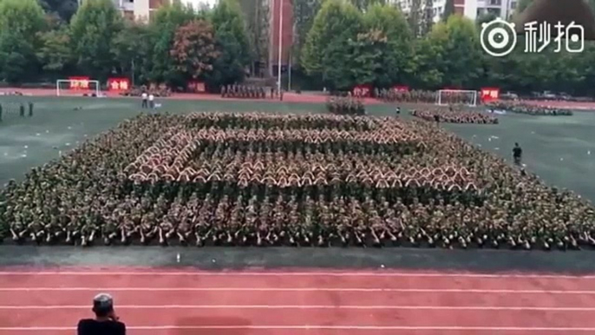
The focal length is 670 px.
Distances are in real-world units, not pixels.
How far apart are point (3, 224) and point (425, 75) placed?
134 ft

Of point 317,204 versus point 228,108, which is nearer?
point 317,204

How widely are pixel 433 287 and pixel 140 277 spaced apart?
4165mm

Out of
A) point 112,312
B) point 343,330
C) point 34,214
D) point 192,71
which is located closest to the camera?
point 112,312

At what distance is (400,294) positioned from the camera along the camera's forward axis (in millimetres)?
9133

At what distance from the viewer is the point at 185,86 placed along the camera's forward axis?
155 ft

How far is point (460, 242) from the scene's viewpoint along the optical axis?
11555 millimetres

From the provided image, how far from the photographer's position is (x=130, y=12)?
63.3 meters

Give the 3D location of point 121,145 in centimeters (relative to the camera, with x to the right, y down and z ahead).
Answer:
(-500, -63, 1905)

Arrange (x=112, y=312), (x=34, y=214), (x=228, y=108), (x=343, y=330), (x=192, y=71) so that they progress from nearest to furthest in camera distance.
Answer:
(x=112, y=312)
(x=343, y=330)
(x=34, y=214)
(x=228, y=108)
(x=192, y=71)

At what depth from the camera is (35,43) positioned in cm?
4831

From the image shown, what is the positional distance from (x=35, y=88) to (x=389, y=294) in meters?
43.5

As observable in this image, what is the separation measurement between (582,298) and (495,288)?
3.77 ft

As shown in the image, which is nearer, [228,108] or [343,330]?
[343,330]

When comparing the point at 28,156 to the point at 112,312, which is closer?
the point at 112,312

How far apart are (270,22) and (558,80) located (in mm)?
23929

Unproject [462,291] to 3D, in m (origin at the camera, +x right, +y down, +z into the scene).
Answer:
(2.31, 1.73, 9.34)

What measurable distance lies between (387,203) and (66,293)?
22.0ft

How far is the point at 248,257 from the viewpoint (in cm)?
1059

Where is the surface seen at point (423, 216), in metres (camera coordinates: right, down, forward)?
(2.30, 0.90, 12.21)

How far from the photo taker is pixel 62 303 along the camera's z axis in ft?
28.0

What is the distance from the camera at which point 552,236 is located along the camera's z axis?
11.8m

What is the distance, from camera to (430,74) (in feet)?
160
